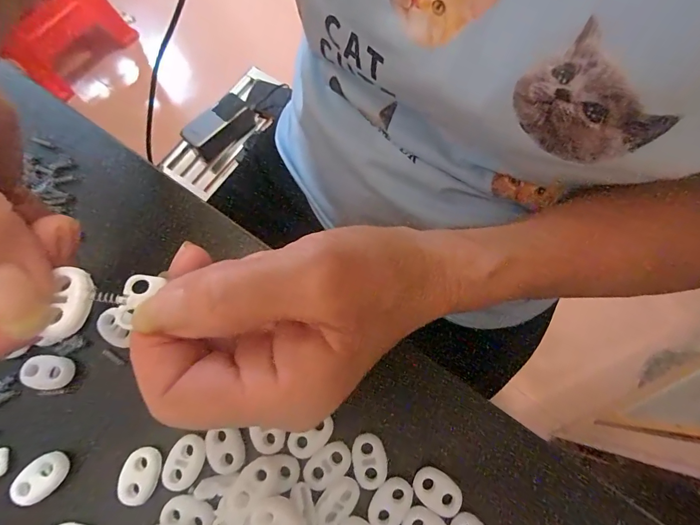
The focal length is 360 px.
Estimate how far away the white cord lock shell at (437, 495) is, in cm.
15.7
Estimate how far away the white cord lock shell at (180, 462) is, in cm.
16.0
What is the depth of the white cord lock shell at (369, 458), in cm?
16.2
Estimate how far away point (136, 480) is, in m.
0.158
